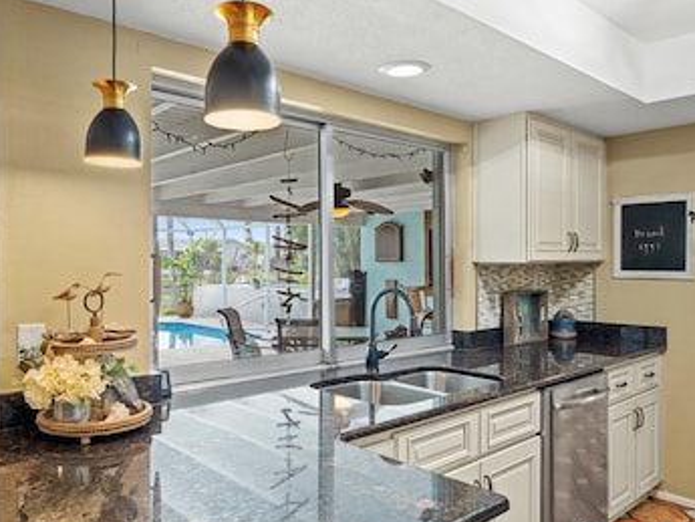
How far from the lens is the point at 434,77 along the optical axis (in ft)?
8.35

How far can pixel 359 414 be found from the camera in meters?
1.96

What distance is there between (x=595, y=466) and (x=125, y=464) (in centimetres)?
223

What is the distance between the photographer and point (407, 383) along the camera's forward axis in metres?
2.72

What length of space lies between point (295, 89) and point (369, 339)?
3.90ft

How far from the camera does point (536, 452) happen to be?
252cm

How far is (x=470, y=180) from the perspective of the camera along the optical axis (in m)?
3.39

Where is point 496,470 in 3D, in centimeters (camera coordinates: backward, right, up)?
(-232, 57, -82)

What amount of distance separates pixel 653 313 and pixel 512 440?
1748mm

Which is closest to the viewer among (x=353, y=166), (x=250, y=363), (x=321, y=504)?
(x=321, y=504)

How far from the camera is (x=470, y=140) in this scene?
336 centimetres

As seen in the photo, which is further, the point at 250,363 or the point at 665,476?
the point at 665,476

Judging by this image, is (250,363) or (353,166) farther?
(353,166)

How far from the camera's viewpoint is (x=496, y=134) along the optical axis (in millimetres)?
3263

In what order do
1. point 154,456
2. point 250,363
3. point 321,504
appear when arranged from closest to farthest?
1. point 321,504
2. point 154,456
3. point 250,363

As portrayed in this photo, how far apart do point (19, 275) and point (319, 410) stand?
103cm

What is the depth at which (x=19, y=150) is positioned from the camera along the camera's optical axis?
1669 millimetres

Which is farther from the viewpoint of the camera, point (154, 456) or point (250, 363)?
point (250, 363)

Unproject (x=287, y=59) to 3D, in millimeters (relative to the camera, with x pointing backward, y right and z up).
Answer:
(-2296, -240, 783)

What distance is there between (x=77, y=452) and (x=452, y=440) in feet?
4.17

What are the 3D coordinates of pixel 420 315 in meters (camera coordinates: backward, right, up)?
(-3.33, 0.40, -0.31)

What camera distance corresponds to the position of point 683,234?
3501 mm

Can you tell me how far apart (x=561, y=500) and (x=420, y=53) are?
197 cm
